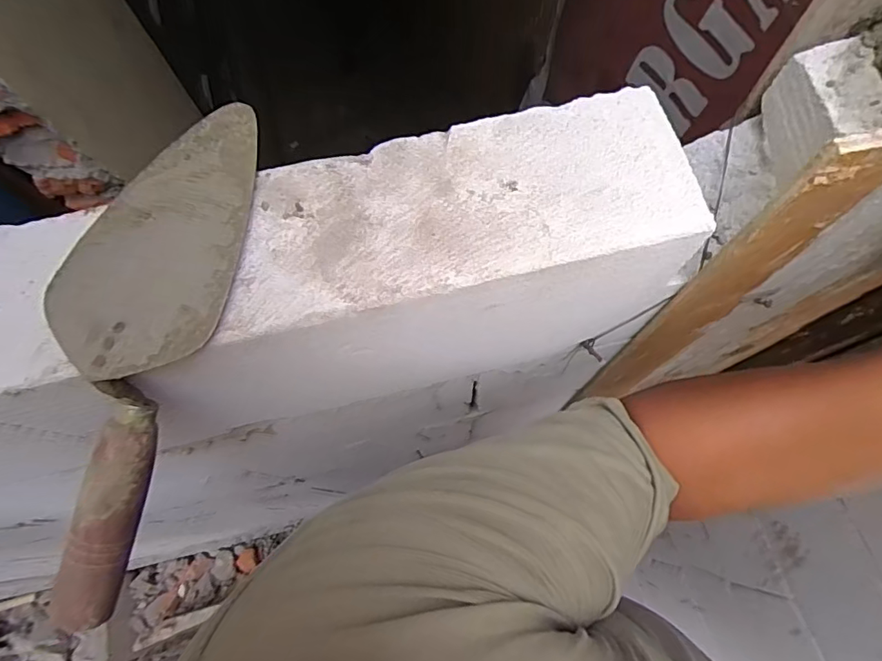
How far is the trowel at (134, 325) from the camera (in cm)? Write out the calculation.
Edge pixels: (240, 105), (51, 622)
Real size ≈ 29.1 cm
Size in the image = sqrt((240 - 51)^2 + (622 - 105)^2) = 550 px
Focal length ≈ 510 px
Distance from the camera = focal length * real size / size in the image = 510 * 29.1 / 550 = 27.0 cm
